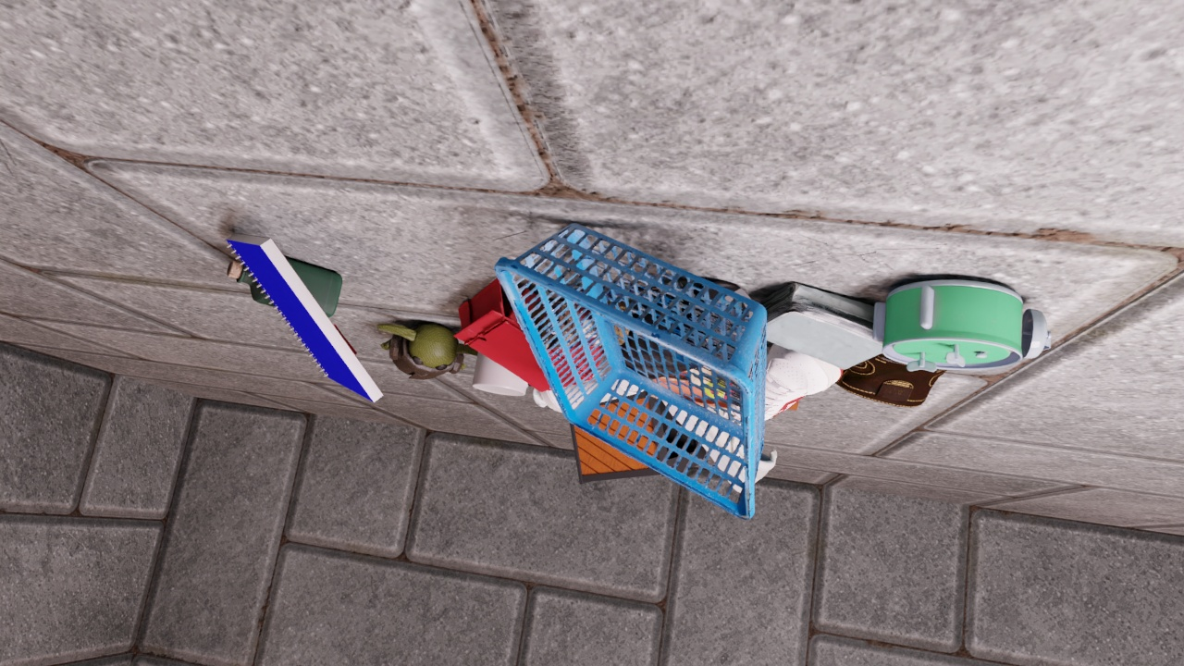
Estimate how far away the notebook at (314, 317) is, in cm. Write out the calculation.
Opposite edges: (243, 235), (370, 400)
Physical span across the line of sight: about 23.8 cm
Apparent span = sqrt((370 - 243)^2 + (400 - 235)^2) = 208 px
Focal length: about 850 px
Depth = focal length * physical span / apparent span = 850 * 23.8 / 208 = 97.3 cm
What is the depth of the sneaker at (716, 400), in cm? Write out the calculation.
Opposite edges: (678, 373), (765, 476)
Physical span across the line of sight: about 21.3 cm
Apparent span = sqrt((765 - 678)^2 + (476 - 373)^2) = 135 px
Depth = focal length * physical span / apparent span = 850 * 21.3 / 135 = 134.1 cm
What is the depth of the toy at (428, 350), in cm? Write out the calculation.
Opposite edges: (388, 352), (476, 352)
Physical span across the line of sight: about 14.1 cm
Apparent span = 476 - 388 = 88 px
Depth = focal length * physical span / apparent span = 850 * 14.1 / 88 = 136.2 cm
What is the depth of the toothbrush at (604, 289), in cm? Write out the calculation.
Opposite edges: (560, 283), (687, 283)
Physical span across the line of sight: about 14.3 cm
Apparent span = 687 - 560 = 127 px
Depth = focal length * physical span / apparent span = 850 * 14.3 / 127 = 95.7 cm
